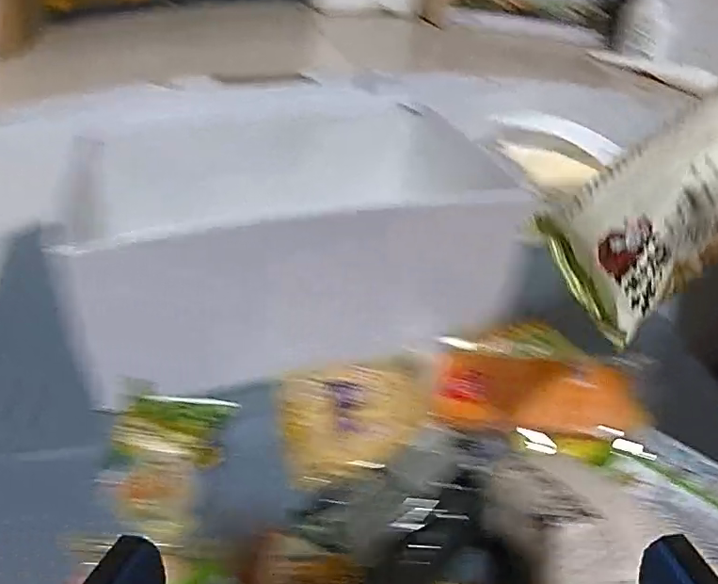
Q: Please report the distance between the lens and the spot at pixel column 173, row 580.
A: around 232 millimeters
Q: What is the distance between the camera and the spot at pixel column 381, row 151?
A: around 518 millimeters
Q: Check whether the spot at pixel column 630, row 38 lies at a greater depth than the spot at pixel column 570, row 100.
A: yes
